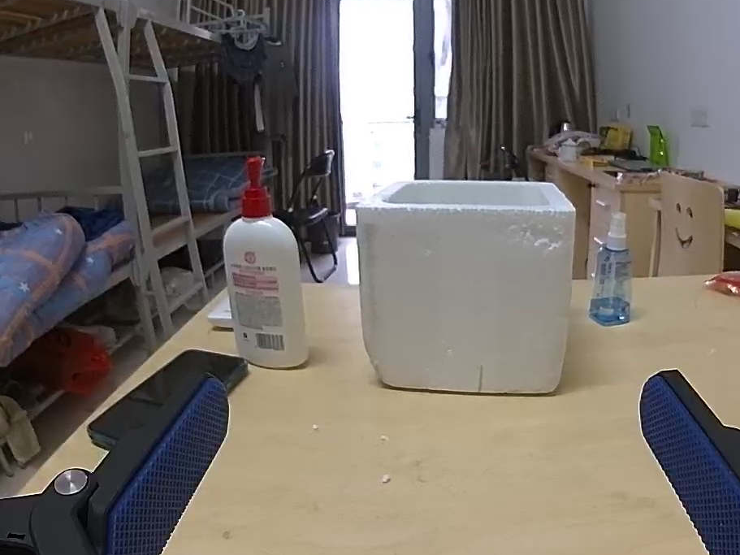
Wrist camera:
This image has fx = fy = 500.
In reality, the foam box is 0.171 meters wide.
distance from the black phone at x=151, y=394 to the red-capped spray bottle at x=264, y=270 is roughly 0.157 meters
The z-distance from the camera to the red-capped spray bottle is 0.436 meters.
